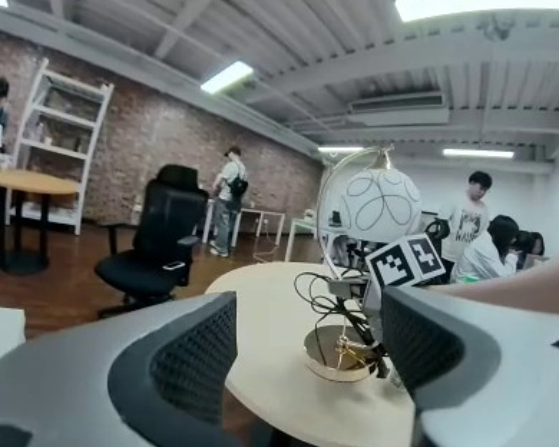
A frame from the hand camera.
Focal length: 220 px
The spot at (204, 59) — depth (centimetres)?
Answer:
roughly 276.2 centimetres
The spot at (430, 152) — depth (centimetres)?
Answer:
roughly 415.0 centimetres
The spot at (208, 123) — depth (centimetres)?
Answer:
roughly 389.0 centimetres
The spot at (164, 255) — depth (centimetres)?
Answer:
roughly 156.1 centimetres
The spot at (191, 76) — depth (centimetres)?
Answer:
roughly 337.5 centimetres
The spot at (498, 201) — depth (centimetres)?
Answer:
roughly 334.4 centimetres
